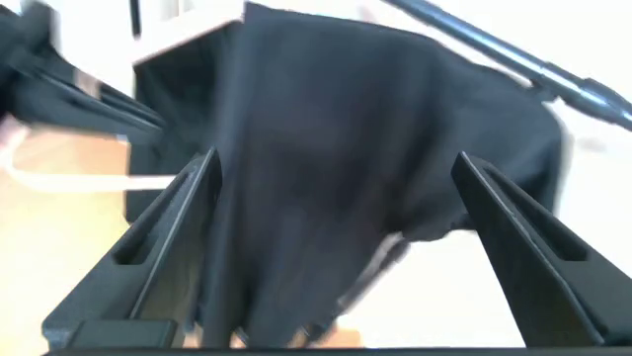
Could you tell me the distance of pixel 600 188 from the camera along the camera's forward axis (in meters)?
0.53

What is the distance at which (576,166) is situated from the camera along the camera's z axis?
1.767ft

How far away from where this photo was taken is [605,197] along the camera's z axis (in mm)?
536

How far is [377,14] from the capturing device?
549 mm
